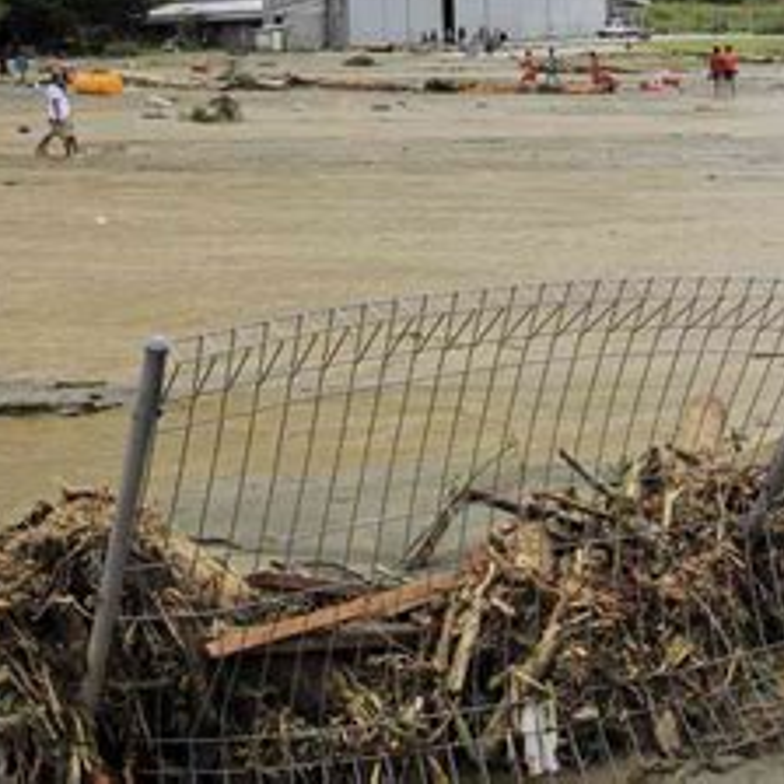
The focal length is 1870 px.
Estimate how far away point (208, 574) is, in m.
6.031
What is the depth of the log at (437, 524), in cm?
714.1
